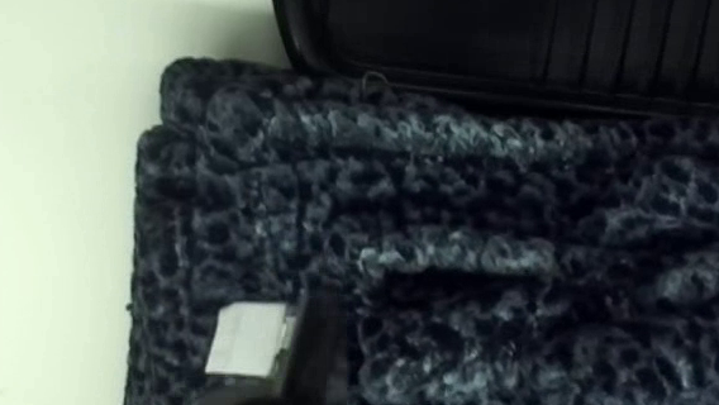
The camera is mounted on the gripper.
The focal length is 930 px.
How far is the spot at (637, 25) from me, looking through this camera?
435 mm.
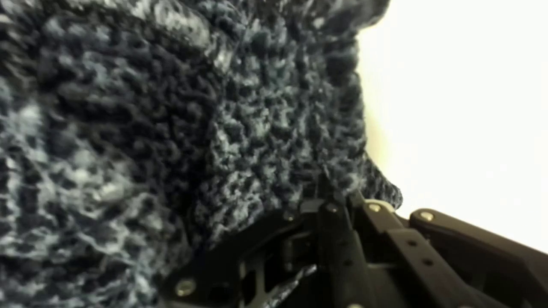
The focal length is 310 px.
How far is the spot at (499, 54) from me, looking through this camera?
252 mm.
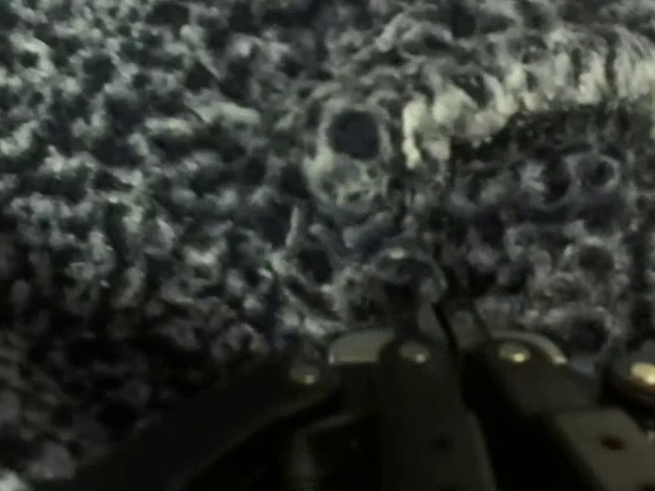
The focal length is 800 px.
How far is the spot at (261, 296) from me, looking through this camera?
229 mm.
